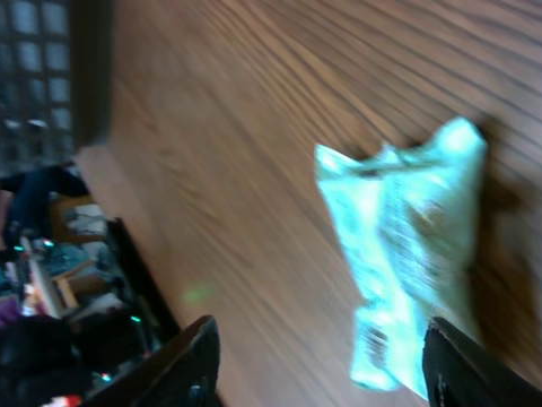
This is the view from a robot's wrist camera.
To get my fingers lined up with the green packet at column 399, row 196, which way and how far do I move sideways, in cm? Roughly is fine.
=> right by 3 cm
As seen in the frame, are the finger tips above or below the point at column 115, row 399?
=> above
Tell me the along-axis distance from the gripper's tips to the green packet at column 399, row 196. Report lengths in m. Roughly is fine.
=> 0.06 m
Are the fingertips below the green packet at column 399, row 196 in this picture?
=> yes
